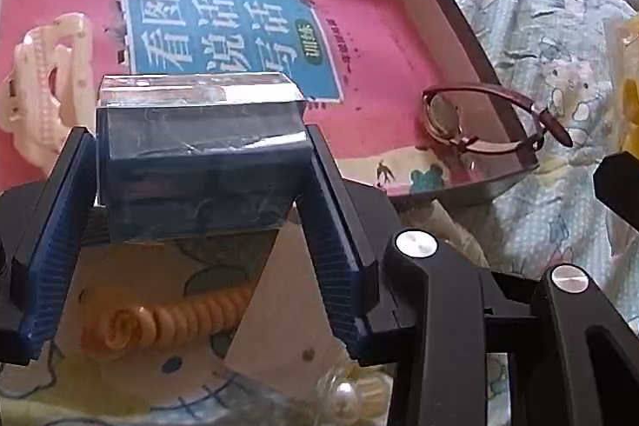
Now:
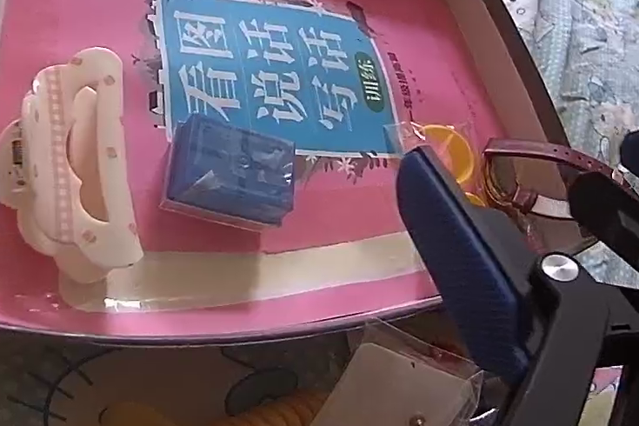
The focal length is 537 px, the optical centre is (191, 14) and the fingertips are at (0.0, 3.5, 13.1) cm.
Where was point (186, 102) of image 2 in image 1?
[148, 57]
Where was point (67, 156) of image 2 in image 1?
[50, 88]
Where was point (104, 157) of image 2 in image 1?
[77, 88]
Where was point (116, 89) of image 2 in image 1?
[86, 41]
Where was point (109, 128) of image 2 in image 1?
[80, 68]
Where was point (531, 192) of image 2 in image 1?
[469, 135]
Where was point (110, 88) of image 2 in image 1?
[81, 40]
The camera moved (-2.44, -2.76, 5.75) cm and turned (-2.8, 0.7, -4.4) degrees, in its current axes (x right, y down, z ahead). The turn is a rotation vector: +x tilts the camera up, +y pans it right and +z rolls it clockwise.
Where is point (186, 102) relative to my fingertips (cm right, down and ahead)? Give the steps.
In image 1: (148, 57)
Lens distortion: small
With the camera's turn undone = (148, 57) rotated by (2.8, -0.7, 4.4) degrees = (139, 27)
Disparity in y = 27 - 102 = -75 px
Pixels from centre = 27 - 14 = 13 px
Depth = (focal length · move down - pixels from centre · move ahead) / disparity = (537 · (-2.76) - 13 · 5.75) / (-75) = (-1482.12 - 74.75) / (-75) = -1556.87 / (-75) = 20.8 cm
Right of the camera = (x - centre x) · depth / focal length = (186 - 191) · 20.8 / 537 = -0.2 cm
Down from the camera = (y - centre y) · depth / focal length = (102 - 14) · 20.8 / 537 = 3.4 cm
Offset = (right, down, depth) - fingertips = (-0.2, 3.4, 20.8) - (0.0, 3.5, 13.1) = (-0.2, -0.1, 7.7) cm
Between the fingers? no
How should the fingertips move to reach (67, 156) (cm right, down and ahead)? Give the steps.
In image 1: (50, 88)
Lens distortion: small
With the camera's turn undone = (50, 88) rotated by (2.8, -0.7, 4.4) degrees = (39, 50)
Disparity in y = 50 - 156 = -106 px
Pixels from centre = 50 - 14 = 36 px
Depth = (focal length · move down - pixels from centre · move ahead) / disparity = (537 · (-2.76) - 36 · 5.75) / (-106) = (-1482.12 - 207) / (-106) = -1689.12 / (-106) = 15.9 cm
Right of the camera ≈ -3.8 cm
Down from the camera ≈ 4.4 cm
Offset = (right, down, depth) - fingertips = (-3.8, 4.4, 15.9) - (0.0, 3.5, 13.1) = (-3.8, 0.9, 2.8) cm
Between the fingers? no
